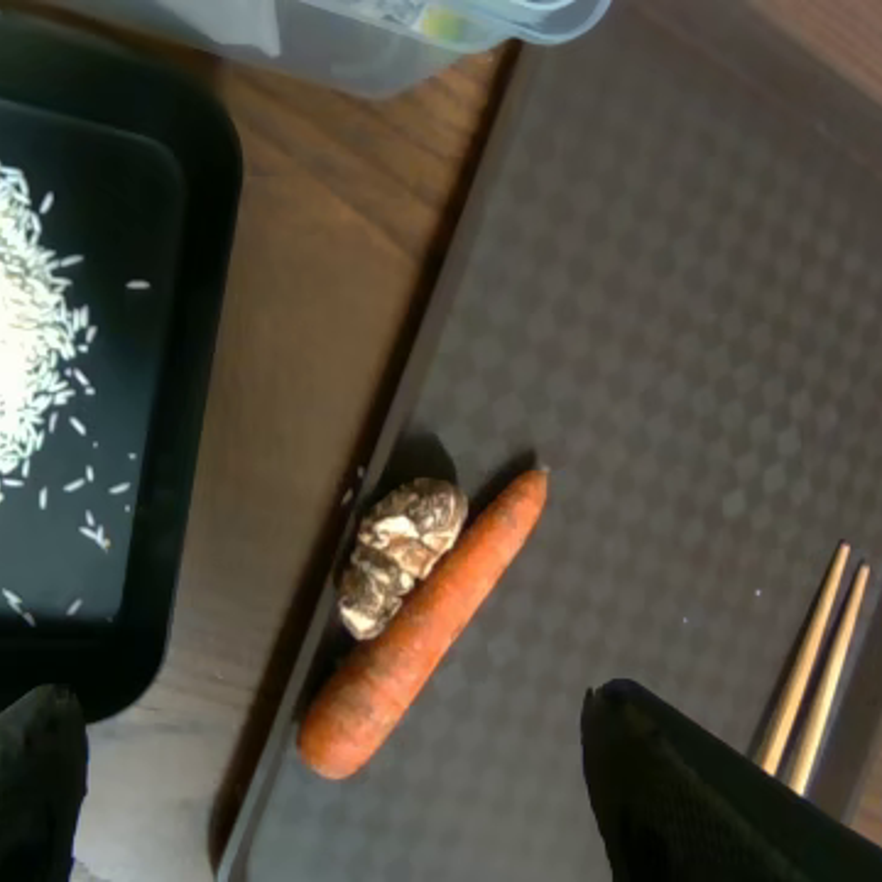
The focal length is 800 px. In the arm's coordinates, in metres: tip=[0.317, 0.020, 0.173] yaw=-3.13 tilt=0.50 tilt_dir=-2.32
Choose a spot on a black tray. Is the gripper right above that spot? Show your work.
Black tray: at (116, 135)
Where the gripper would land: (143, 493)
Error right in the image ~ -0.007 m
Error up in the image ~ 0.113 m
Image right, in the arm's axes = (cos(yaw), sin(yaw)) = (cos(-3.13), sin(-3.13)) = (-1.000, -0.012)
Image up, in the arm's axes = (-sin(yaw), cos(yaw)) = (0.012, -1.000)
Move = error right * image right + error up * image up = -0.007 * (-1.000, -0.012) + 0.113 * (0.012, -1.000) = (0.008, -0.113) m
Target = tip + move = (0.317, 0.020) + (0.008, -0.113) = (0.325, -0.093) m
Distance to move = sqrt(0.008**2 + (-0.113)**2) = 0.113 m
Lined up (within 0.02 m)? 0.113 >= 0.02, so no
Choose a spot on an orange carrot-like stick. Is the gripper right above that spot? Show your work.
Orange carrot-like stick: at (361, 706)
Where the gripper would land: (143, 493)
Error right in the image ~ 0.067 m
Error up in the image ~ -0.073 m
Image right, in the arm's axes = (cos(yaw), sin(yaw)) = (cos(-3.13), sin(-3.13)) = (-1.000, -0.012)
Image up, in the arm's axes = (-sin(yaw), cos(yaw)) = (0.012, -1.000)
Move = error right * image right + error up * image up = 0.067 * (-1.000, -0.012) + (-0.073) * (0.012, -1.000) = (-0.068, 0.072) m
Target = tip + move = (0.317, 0.020) + (-0.068, 0.072) = (0.249, 0.092) m
Distance to move = sqrt((-0.068)**2 + 0.072**2) = 0.099 m
Lined up (within 0.02 m)? 0.099 >= 0.02, so no
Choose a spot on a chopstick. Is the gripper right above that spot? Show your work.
Chopstick: at (812, 736)
Where the gripper would land: (143, 493)
Error right in the image ~ 0.308 m
Error up in the image ~ -0.133 m
Image right, in the arm's axes = (cos(yaw), sin(yaw)) = (cos(-3.13), sin(-3.13)) = (-1.000, -0.012)
Image up, in the arm's axes = (-sin(yaw), cos(yaw)) = (0.012, -1.000)
Move = error right * image right + error up * image up = 0.308 * (-1.000, -0.012) + (-0.133) * (0.012, -1.000) = (-0.310, 0.129) m
Target = tip + move = (0.317, 0.020) + (-0.310, 0.129) = (0.007, 0.149) m
Distance to move = sqrt((-0.310)**2 + 0.129**2) = 0.336 m
Lined up (within 0.02 m)? 0.336 >= 0.02, so no
